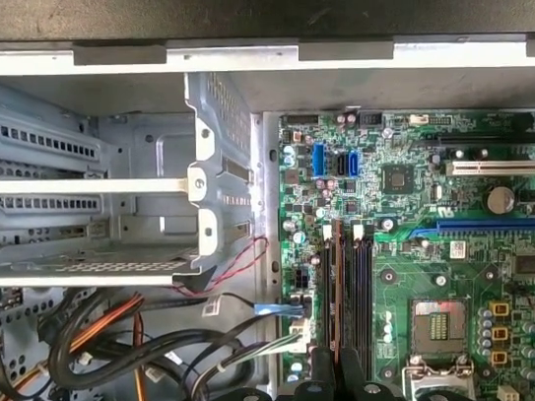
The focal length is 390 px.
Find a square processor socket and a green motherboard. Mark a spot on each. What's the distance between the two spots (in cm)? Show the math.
Square processor socket: at (438, 320), depth ≈ 29.3 cm
Green motherboard: at (436, 229), depth ≈ 28.5 cm
Difference in the image plane ≈ 6.9 cm
Depth difference = 29.3 - 28.5 = 0.8 cm
Total distance = √(difference in the image plane² + depth difference²) = √(6.9² + 0.8²) = 6.9 cm
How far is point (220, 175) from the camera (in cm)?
18.3
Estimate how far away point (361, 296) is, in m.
0.287
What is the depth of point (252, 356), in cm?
24.6
